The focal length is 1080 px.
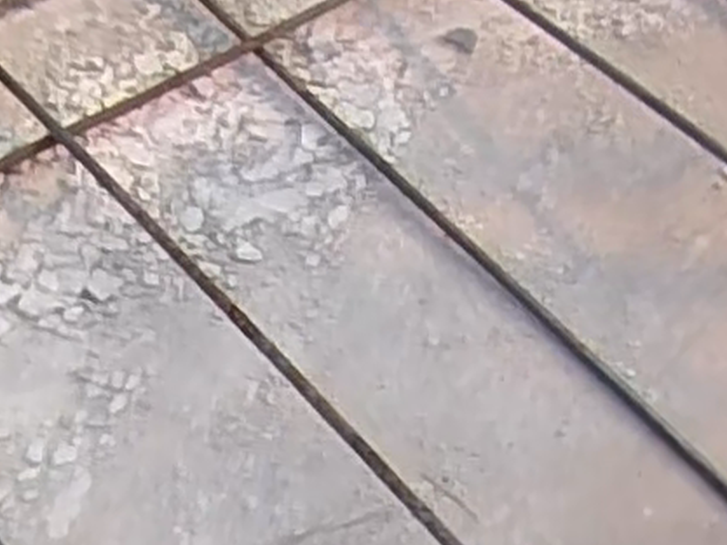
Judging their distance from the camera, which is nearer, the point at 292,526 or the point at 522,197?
the point at 292,526

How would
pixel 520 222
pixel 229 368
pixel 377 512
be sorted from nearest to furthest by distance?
1. pixel 377 512
2. pixel 229 368
3. pixel 520 222

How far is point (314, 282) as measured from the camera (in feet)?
2.003

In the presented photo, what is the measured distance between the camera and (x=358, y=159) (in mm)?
662

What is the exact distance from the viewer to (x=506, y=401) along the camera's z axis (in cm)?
56.4

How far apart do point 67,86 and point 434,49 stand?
0.781 feet

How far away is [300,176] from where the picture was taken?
0.660 metres

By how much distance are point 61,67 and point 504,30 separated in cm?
29.2

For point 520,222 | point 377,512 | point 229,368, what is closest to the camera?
point 377,512

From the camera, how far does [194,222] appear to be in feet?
2.093

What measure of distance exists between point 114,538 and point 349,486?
4.59 inches

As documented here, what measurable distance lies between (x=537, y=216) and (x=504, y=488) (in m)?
0.183

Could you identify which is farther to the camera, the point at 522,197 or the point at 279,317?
the point at 522,197

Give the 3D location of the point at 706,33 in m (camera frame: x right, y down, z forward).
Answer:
(0.238, -0.165, 0.743)

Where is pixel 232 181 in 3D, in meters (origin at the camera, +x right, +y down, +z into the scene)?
(-0.078, -0.054, 0.662)

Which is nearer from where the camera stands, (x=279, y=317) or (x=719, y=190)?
(x=279, y=317)

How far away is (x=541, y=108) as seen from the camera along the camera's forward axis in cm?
69.6

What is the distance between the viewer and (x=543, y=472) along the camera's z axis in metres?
0.543

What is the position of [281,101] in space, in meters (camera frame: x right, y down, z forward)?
(-0.050, -0.106, 0.692)

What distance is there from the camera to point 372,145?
0.673 m

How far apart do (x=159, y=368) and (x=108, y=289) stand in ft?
0.193

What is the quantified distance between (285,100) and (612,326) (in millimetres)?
253

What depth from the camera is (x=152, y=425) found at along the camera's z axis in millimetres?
561
